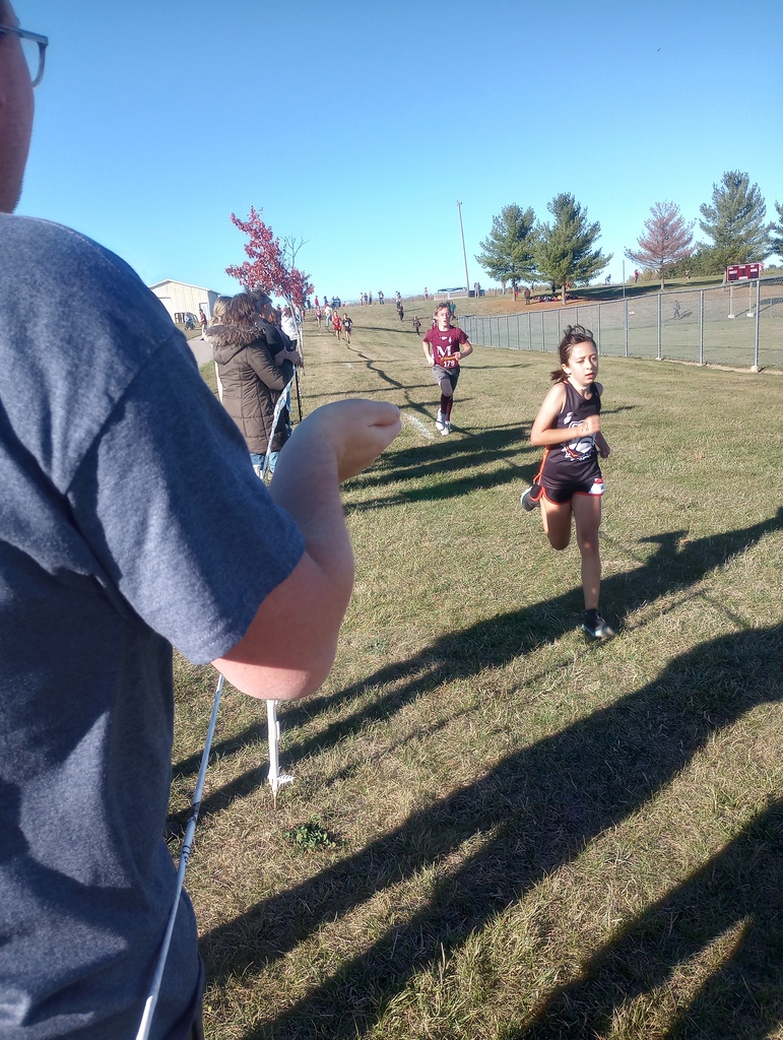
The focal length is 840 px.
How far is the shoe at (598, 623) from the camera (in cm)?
380.0
